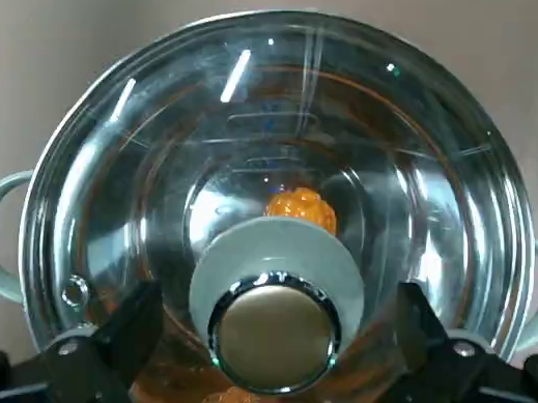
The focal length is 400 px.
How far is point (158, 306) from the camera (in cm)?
13.9
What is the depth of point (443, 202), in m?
0.210
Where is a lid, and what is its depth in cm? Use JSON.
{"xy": [241, 110], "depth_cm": 22.0}
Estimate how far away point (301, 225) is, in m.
0.152
